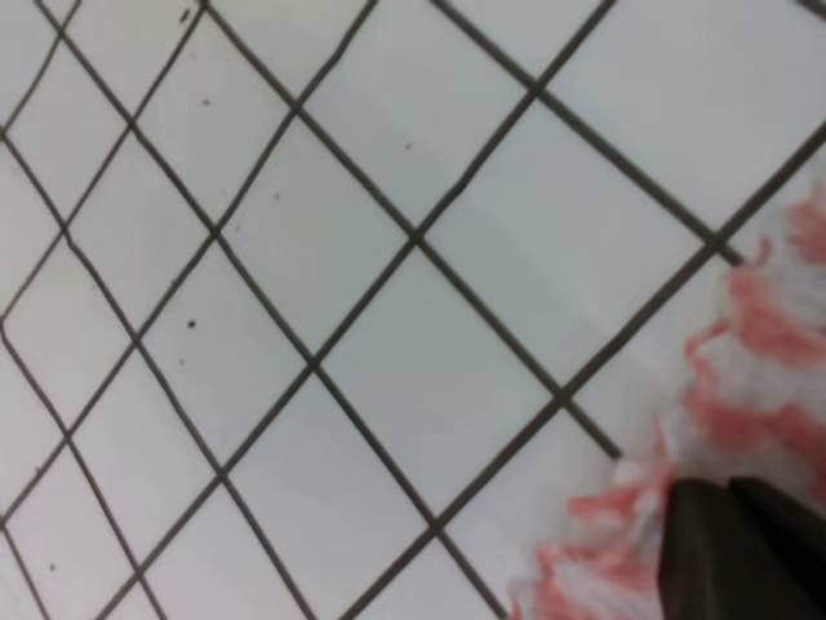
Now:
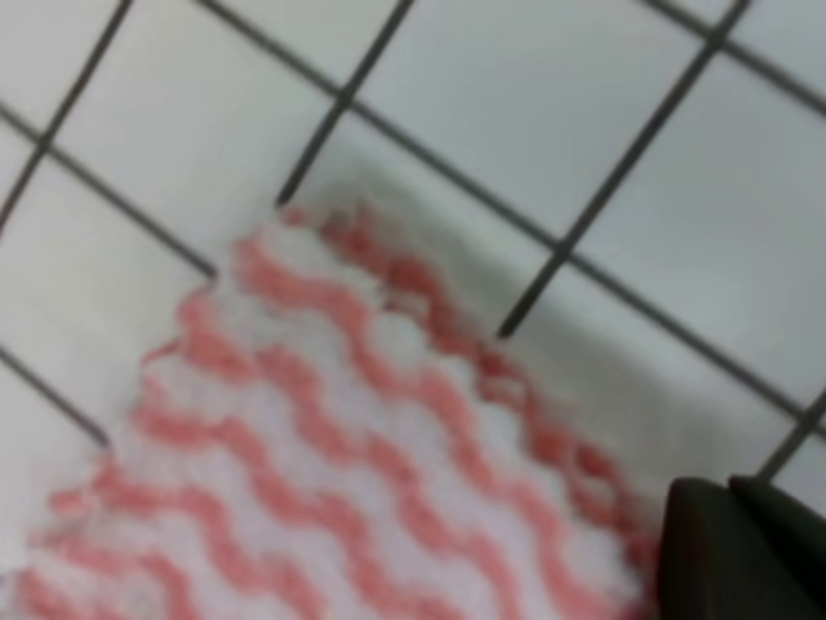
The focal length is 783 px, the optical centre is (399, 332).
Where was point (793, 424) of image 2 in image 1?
out of view
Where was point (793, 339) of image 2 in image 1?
out of view
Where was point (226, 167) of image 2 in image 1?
out of view
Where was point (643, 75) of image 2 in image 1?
out of view
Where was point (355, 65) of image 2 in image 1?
out of view
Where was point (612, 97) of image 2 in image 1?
out of view
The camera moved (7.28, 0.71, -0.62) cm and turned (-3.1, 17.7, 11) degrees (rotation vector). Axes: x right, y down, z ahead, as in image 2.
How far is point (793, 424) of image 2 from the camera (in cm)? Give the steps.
Match in image 1: out of view, so can't triangulate
Estimated depth ≈ 13.3 cm
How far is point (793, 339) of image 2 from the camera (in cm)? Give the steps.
Match in image 1: out of view, so can't triangulate
Estimated depth ≈ 13.0 cm
